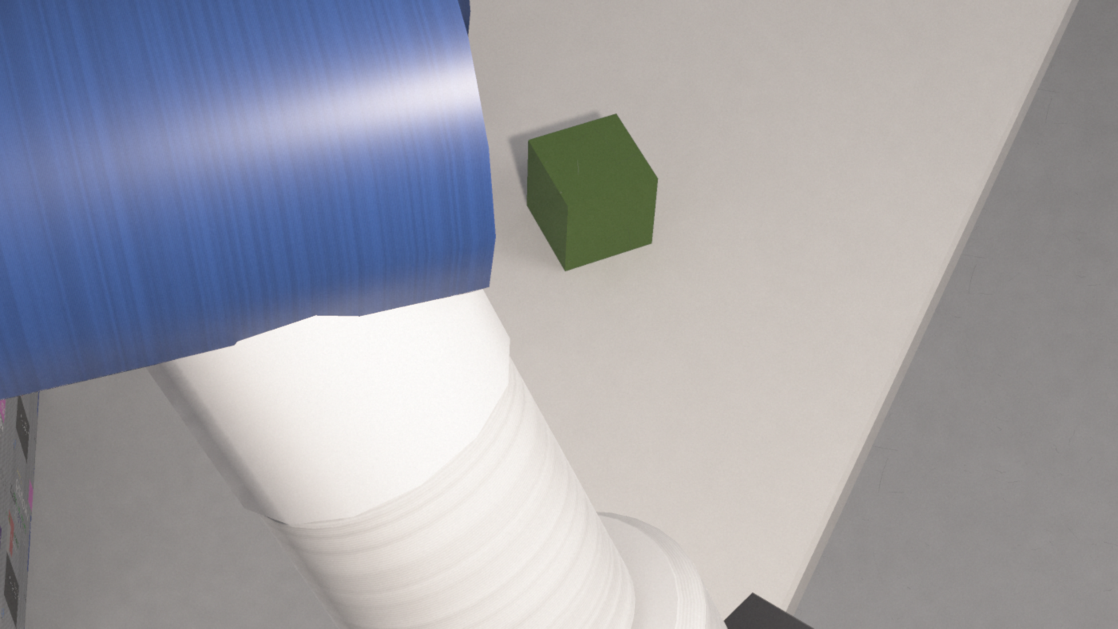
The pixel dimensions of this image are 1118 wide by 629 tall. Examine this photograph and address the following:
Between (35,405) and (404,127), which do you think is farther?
(35,405)

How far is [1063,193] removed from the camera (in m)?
1.790

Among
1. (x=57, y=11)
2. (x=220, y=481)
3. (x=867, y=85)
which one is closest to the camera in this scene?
(x=57, y=11)

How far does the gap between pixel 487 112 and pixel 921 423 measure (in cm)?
89.9

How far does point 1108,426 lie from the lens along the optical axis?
1.629 metres

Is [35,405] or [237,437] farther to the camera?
[35,405]

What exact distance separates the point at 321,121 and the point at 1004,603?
50.50 inches

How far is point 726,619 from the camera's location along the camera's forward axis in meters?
0.489

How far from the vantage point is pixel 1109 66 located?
1894 mm

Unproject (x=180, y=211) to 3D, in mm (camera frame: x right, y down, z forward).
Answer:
(-59, -16, 317)

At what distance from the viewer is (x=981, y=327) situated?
1690 millimetres

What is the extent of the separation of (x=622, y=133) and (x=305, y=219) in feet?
1.410

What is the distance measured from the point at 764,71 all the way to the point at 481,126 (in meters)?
0.509

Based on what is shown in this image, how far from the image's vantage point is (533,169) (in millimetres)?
749

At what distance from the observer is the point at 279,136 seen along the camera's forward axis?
0.319 metres

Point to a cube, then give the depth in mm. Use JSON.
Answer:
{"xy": [591, 191], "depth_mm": 728}

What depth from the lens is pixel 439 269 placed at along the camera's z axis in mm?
343

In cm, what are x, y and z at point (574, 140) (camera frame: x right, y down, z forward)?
(0.6, -6.4, 74.4)
